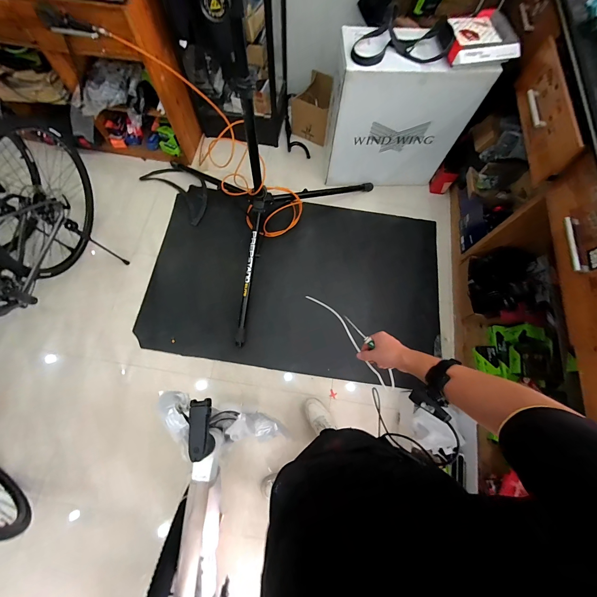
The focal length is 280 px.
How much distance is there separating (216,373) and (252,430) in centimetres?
64.3

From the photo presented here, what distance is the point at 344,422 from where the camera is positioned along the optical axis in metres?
1.336

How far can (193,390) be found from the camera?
136.9 centimetres

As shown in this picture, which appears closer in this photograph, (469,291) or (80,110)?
(469,291)

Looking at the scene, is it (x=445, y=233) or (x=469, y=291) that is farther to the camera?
(x=445, y=233)

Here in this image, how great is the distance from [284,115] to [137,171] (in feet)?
3.547

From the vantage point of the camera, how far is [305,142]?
1800mm

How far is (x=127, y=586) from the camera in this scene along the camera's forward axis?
1.278 meters

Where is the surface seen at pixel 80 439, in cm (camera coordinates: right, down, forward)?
(-101.1, 65.2, 128.3)

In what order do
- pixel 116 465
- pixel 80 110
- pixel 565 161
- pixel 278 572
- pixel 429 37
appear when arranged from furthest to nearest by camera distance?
pixel 80 110, pixel 116 465, pixel 429 37, pixel 565 161, pixel 278 572

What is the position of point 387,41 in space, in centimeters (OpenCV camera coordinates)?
(38.6, -111.9, 120.4)

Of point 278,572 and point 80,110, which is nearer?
point 278,572

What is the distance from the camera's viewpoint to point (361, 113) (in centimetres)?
133.9

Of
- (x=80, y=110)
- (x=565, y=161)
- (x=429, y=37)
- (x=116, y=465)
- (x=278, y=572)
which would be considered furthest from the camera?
(x=80, y=110)

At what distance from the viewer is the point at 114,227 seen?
169.3cm

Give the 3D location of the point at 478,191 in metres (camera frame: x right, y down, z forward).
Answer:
(0.910, -0.541, 1.399)

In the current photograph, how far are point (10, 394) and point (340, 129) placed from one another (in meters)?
2.125

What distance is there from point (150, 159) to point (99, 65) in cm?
49.2

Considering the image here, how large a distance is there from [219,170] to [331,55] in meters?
0.973

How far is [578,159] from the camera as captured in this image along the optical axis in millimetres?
867

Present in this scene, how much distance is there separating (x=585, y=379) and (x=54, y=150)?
2332mm

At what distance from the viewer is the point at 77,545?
126.5cm

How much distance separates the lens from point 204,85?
160.8 centimetres
